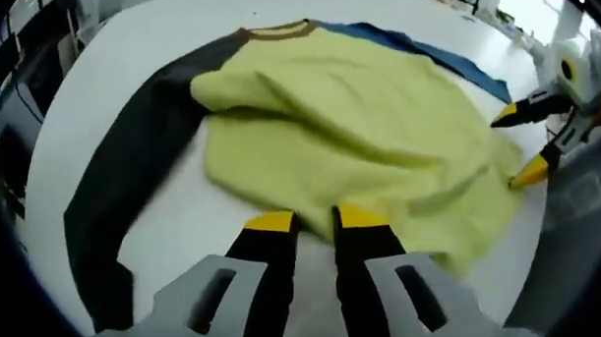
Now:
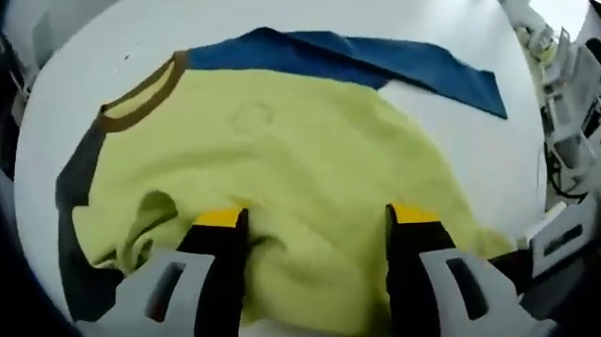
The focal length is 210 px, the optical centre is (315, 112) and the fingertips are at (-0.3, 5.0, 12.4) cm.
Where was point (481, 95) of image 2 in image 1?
[494, 88]
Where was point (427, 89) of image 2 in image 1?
[458, 74]
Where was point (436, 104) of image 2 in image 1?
[464, 83]
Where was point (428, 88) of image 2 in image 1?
[459, 74]
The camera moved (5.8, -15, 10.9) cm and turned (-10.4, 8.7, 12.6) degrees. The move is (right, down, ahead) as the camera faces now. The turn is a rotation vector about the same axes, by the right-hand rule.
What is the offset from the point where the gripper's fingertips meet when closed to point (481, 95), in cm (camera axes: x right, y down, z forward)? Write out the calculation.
Match in image 1: (494, 88)
Lens distortion: too large to triangulate
Depth by eye: about 21.7 cm
Right of the camera: about 22.6 cm
Down from the camera: about -2.3 cm
From the fingertips = (right, down, depth) - fingertips = (22.6, -2.3, 21.7) - (-0.3, 5.0, 12.4) = (22.9, -7.3, 9.3) cm
Between the fingers? no
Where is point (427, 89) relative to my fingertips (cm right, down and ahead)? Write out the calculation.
Match in image 1: (458, 74)
Lens distortion: too large to triangulate
Depth by eye: about 21.3 cm
Right of the camera: about 12.8 cm
Down from the camera: about -2.6 cm
From the fingertips = (right, down, depth) - fingertips = (12.8, -2.6, 21.3) - (-0.3, 5.0, 12.4) = (13.1, -7.6, 8.9) cm
Between the fingers? no
